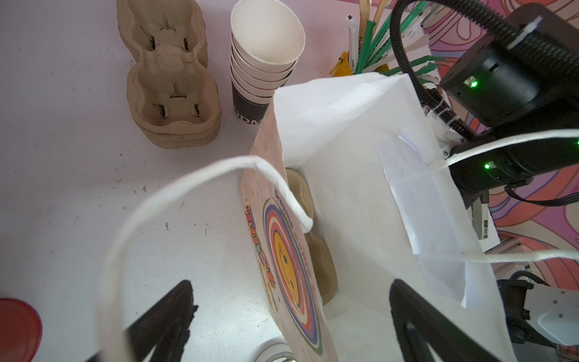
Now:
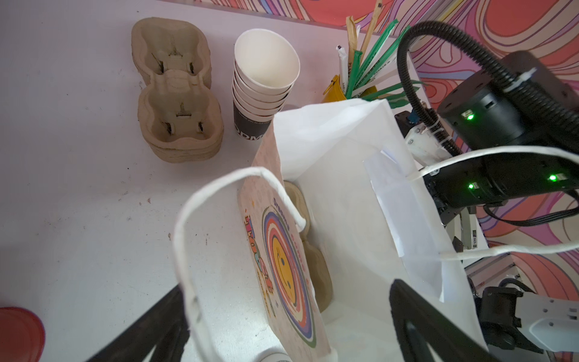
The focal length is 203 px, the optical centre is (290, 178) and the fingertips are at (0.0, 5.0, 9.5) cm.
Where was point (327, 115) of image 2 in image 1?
[338, 93]
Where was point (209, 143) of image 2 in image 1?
[206, 127]
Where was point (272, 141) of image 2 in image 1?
[272, 123]
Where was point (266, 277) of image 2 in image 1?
[268, 271]
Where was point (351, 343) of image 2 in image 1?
[357, 341]
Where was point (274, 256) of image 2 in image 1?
[276, 251]
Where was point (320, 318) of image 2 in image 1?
[325, 321]
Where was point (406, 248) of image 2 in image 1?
[423, 245]
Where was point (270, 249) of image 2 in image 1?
[271, 244]
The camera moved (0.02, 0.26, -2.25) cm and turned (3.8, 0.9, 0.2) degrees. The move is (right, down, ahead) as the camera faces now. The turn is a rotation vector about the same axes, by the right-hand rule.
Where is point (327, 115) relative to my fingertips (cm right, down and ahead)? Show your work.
In image 1: (338, 93)
Lens distortion: small
Without the rotation = (338, 93) rotated by (-3.8, -0.9, -0.2) degrees = (333, 109)
Parallax in x = 333 - 327 = 6 px, too small to triangulate
Depth by eye: about 17.2 cm
Right of the camera: about 3.2 cm
Down from the camera: about -5.0 cm
Offset = (right, down, depth) - fingertips = (3.2, -5.0, 17.2) - (0.0, 5.0, 9.5) = (3.2, -10.0, 7.7) cm
If I closed now, would that point be between the fingertips? no
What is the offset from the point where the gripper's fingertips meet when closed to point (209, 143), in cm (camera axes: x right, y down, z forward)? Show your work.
In image 1: (206, 127)
Lens distortion: small
Without the rotation = (206, 127) rotated by (-3.8, -0.9, -0.2) degrees = (203, 141)
Parallax in x = 203 - 209 = -6 px, too small to triangulate
Depth by eye: about 29.7 cm
Right of the camera: about -11.8 cm
Down from the camera: about -4.7 cm
Offset = (right, down, depth) - fingertips = (-11.8, -4.7, 29.7) - (0.0, 5.0, 9.5) = (-11.8, -9.7, 20.2) cm
If I closed now, would that point be between the fingertips? no
